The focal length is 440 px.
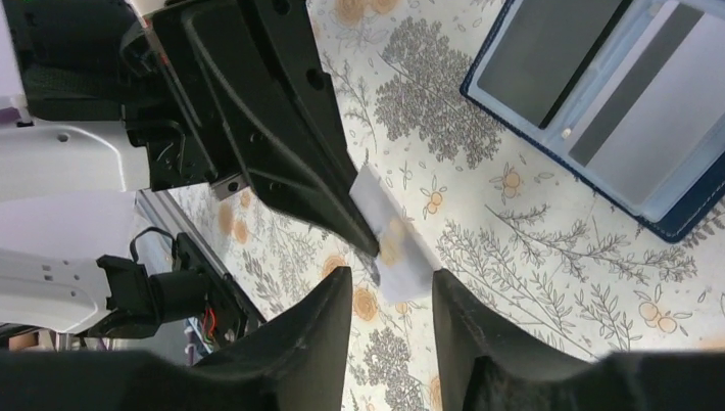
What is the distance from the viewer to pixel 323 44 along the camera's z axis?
16.02 inches

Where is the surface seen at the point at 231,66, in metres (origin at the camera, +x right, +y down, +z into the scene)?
(-0.053, -0.057, 0.187)

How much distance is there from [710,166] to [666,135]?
2.3 centimetres

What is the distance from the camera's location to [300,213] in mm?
224

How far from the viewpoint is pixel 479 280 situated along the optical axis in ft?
0.962

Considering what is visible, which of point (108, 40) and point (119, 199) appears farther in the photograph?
point (119, 199)

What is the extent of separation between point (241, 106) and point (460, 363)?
143 mm

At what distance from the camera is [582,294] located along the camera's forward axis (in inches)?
9.57

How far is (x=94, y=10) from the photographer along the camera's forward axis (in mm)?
232

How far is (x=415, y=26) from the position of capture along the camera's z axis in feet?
1.074

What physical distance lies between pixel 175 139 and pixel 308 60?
14.4 centimetres

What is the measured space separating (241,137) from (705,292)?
23.5 cm

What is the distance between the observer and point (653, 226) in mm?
212

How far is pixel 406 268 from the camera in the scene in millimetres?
182

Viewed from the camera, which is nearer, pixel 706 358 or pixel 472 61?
pixel 706 358

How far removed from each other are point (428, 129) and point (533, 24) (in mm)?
100

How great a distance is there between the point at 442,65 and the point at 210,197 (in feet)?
1.249

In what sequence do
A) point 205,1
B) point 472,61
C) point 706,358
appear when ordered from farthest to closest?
point 472,61
point 205,1
point 706,358

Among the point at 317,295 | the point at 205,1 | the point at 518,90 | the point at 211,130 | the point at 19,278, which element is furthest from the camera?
the point at 19,278

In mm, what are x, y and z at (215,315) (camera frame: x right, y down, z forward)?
(-182, 137, 559)

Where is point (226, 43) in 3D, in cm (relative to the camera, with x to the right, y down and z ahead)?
(-5.5, -6.5, 18.5)

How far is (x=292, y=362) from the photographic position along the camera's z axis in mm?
72

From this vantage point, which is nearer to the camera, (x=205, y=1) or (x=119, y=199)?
(x=205, y=1)
